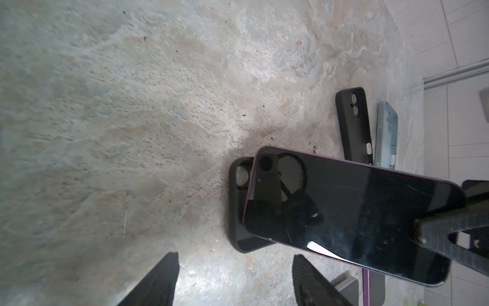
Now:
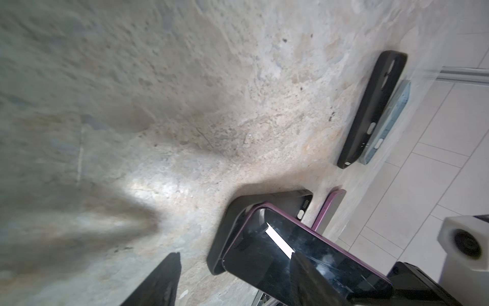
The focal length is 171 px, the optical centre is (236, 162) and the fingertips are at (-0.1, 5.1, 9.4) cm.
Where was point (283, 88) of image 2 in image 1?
[255, 142]
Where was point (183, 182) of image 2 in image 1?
[195, 227]
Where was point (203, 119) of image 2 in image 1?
[200, 177]
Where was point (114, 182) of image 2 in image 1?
[146, 232]
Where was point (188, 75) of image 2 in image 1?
[183, 153]
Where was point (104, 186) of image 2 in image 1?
[139, 236]
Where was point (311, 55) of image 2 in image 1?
[269, 116]
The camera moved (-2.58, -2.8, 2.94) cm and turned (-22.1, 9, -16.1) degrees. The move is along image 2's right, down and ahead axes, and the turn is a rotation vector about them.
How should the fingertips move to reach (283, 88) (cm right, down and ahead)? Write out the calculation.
Match in image 1: (255, 142)
Lens distortion: small
With the camera's turn undone = (255, 142) rotated by (22.1, -9, 16.1) degrees = (244, 73)
Shift in x = 244 - 283 = -39 px
Pixels from centre = 244 - 236 = 8 px
Depth = (focal length * move right - pixels from centre * move ahead) / shift = (171 * (-2.58) - 8 * 2.94) / (-39) = (-441.18 - 23.52) / (-39) = -464.7 / (-39) = 11.9 cm
Right of the camera: about 3.3 cm
Down from the camera: about -4.9 cm
Offset = (right, down, depth) - fingertips = (3.3, -4.9, 11.9) - (-0.1, 5.1, 9.4) = (3.4, -10.0, 2.5) cm
Between the fingers? no
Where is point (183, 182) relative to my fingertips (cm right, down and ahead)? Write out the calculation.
Match in image 1: (195, 227)
Lens distortion: small, but non-square pixels can throw off triangulation
Depth: about 10.0 cm
Right of the camera = (x - centre x) * depth / focal length = (183 - 236) * 10.0 / 171 = -3.1 cm
Down from the camera = (y - centre y) * depth / focal length = (182 - 162) * 10.0 / 171 = 1.2 cm
Offset = (right, down, depth) - fingertips = (-3.1, 1.2, 10.0) - (-0.1, 5.1, 9.4) = (-3.0, -3.9, 0.6) cm
Between the fingers? no
